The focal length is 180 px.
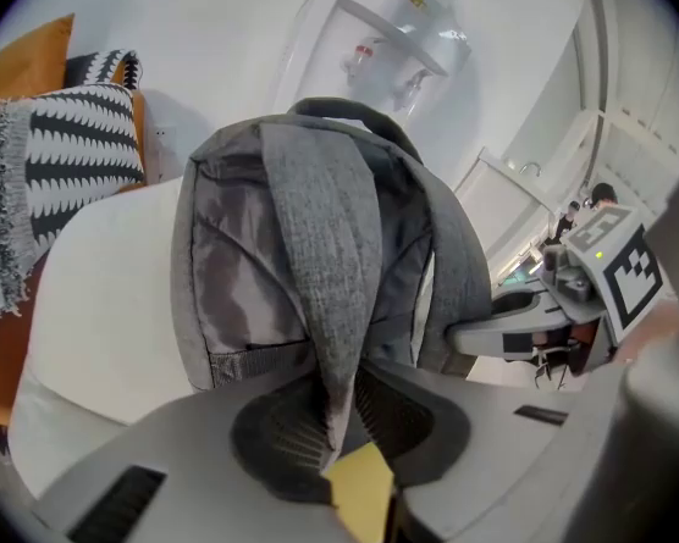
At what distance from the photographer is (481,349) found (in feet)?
0.412

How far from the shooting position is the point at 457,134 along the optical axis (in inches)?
24.83

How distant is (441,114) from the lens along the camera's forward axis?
0.538 meters

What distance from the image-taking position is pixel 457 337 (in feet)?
0.474

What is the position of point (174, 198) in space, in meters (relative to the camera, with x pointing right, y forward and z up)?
(-0.175, 0.147, 0.078)

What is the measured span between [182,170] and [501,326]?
76.4 cm

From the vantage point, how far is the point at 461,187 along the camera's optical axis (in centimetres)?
89.1

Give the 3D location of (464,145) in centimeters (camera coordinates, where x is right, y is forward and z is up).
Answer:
(60.9, 68.8, 60.8)

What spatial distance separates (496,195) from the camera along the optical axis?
737mm

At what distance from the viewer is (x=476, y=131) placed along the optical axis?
2.075ft

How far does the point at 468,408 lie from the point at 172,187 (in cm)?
28.7

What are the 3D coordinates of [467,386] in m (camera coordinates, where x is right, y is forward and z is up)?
(0.053, 0.060, -0.047)

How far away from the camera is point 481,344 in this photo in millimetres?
124

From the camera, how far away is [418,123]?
1.821 ft
